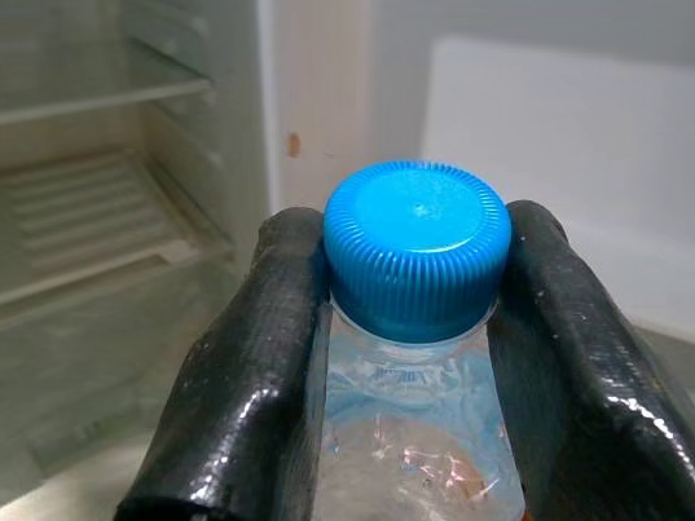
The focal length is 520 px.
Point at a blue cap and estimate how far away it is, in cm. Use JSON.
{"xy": [417, 230], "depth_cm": 8.0}
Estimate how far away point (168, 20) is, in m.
0.51
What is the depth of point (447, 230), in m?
0.08
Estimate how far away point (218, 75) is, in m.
0.47
